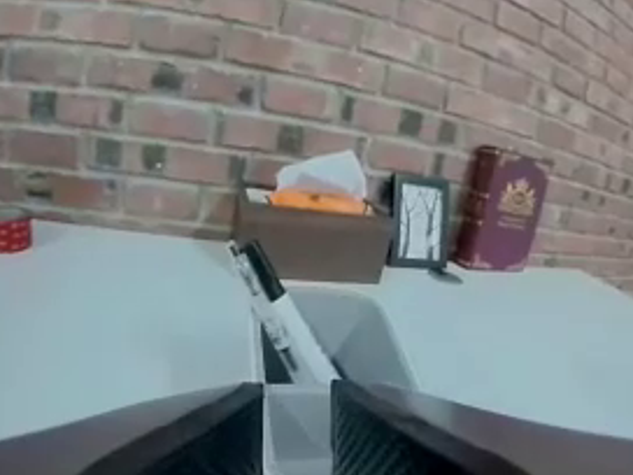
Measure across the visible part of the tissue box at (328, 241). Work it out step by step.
True size ~ 20.5 cm
Edges: (233, 225), (387, 252)
Apparent size = sqrt((387 - 233)**2 + (252 - 225)**2) = 156 px
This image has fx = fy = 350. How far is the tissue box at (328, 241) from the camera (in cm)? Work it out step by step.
Distance from the camera = focal length * true size / apparent size = 350 * 20.5 / 156 = 46.0 cm
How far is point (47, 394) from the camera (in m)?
0.195
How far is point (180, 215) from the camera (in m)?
0.510
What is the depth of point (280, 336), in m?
0.202
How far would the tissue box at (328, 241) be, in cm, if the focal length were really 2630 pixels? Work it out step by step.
Distance from the camera = focal length * true size / apparent size = 2630 * 20.5 / 156 = 345.6 cm
